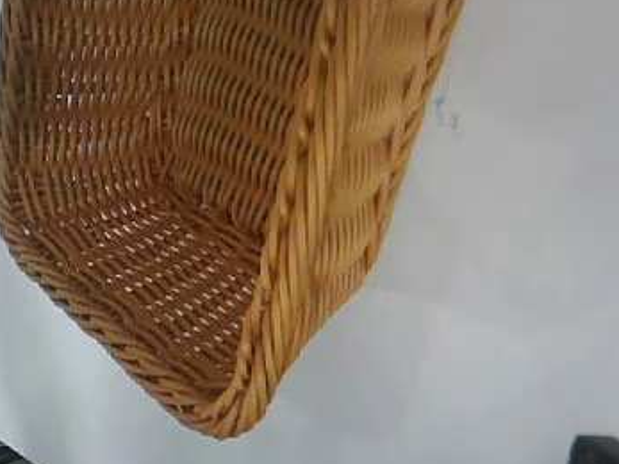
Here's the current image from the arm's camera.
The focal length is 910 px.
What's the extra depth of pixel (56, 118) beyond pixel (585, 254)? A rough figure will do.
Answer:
about 83mm
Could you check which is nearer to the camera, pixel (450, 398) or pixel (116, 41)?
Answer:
pixel (450, 398)
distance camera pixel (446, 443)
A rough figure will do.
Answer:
about 335mm
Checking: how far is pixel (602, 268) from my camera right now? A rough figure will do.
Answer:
about 289mm
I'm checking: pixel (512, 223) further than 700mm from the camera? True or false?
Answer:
false
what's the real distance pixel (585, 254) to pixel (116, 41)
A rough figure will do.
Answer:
about 208mm
